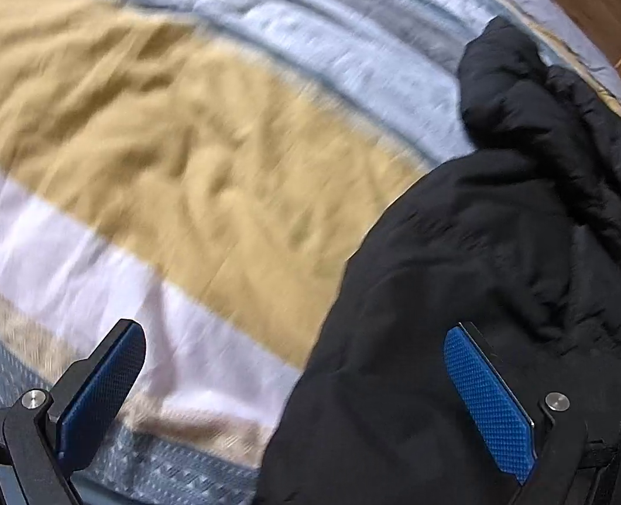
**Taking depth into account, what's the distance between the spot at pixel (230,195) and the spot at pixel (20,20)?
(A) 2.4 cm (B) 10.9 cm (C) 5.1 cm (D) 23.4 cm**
(D) 23.4 cm

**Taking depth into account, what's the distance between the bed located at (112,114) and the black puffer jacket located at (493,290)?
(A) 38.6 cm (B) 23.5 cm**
(B) 23.5 cm

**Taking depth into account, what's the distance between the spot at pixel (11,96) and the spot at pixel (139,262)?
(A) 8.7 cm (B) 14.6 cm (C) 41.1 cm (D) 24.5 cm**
(B) 14.6 cm

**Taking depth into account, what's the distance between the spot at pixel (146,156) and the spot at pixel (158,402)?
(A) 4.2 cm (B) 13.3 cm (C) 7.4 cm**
(B) 13.3 cm

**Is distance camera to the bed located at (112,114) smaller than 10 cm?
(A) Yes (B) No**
(B) No

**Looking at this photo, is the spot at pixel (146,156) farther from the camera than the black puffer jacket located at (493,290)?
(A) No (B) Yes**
(B) Yes

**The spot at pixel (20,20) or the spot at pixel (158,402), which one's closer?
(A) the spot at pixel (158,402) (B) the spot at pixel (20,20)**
(A) the spot at pixel (158,402)

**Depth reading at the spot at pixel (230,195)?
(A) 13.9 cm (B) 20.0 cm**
(B) 20.0 cm

